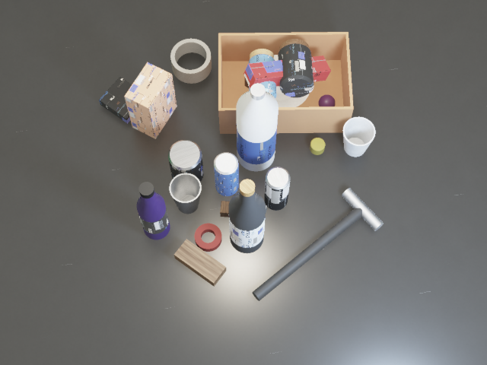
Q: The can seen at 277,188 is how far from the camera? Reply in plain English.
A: The can seen at 277,188 has a depth from the camera of 1.9 meters.
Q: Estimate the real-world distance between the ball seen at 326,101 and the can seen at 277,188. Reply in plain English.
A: The vector from the ball seen at 326,101 to the can seen at 277,188 has a length of 0.3 meters.
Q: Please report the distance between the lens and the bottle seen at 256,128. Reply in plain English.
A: The estimated depth of the bottle seen at 256,128 from the camera is 1.8 meters.
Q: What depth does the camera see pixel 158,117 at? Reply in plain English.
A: The image puts pixel 158,117 at a depth of 2.0 meters.
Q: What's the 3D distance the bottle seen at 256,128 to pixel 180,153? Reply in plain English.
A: The bottle seen at 256,128 and pixel 180,153 sit about 0.2 meters from each other.
